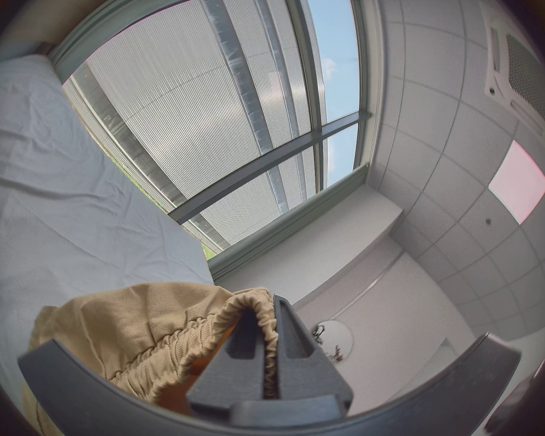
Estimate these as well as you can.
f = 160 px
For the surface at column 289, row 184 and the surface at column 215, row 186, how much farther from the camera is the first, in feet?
About 1.5 feet.
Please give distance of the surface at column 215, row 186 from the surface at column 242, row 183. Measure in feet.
It's about 0.8 feet.
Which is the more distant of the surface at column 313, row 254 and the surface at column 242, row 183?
I'd go with the surface at column 313, row 254.
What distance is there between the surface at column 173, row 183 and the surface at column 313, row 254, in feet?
My estimate is 5.9 feet.
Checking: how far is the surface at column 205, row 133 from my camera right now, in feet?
Approximately 3.4 feet.
